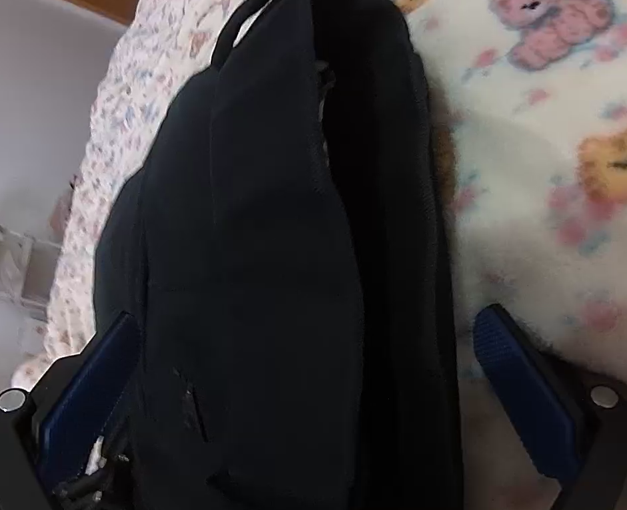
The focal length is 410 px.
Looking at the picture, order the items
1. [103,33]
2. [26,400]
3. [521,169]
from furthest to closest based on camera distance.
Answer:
[103,33] → [521,169] → [26,400]

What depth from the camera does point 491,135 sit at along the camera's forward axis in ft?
0.336

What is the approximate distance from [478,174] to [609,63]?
4.8 centimetres

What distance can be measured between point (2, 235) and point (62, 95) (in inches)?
50.22

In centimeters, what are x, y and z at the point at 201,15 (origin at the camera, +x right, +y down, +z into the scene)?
(-14.6, -30.2, 45.0)

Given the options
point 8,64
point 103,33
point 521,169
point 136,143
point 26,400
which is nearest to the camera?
point 26,400

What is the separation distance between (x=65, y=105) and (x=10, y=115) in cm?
44.0

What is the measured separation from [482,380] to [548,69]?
0.273 ft

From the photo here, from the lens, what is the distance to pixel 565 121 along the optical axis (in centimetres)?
8.5

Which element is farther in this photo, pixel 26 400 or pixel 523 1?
pixel 523 1

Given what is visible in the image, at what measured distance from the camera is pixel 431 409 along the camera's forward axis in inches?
3.85

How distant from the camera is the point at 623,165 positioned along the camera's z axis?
0.071 metres

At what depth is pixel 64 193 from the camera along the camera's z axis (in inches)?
91.27

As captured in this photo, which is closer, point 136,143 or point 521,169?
point 521,169

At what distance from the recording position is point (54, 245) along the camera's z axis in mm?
2016

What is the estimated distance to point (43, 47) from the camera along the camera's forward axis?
2.351 metres

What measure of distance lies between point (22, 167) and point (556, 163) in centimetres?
287.3

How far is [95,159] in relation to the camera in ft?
2.742

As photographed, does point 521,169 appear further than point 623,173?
Yes

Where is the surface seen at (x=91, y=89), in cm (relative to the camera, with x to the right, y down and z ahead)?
(-168.7, -118.5, 259.6)

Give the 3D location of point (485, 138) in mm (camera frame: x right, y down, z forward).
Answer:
(48, -31, 104)

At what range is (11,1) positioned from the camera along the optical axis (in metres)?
2.182

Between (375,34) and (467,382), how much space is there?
4.22 inches
